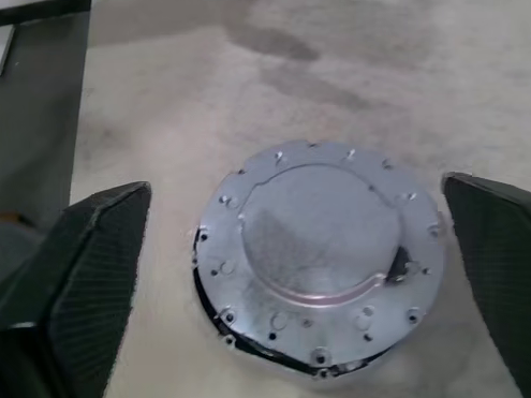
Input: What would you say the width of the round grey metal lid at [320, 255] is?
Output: Approx. 3 inches.
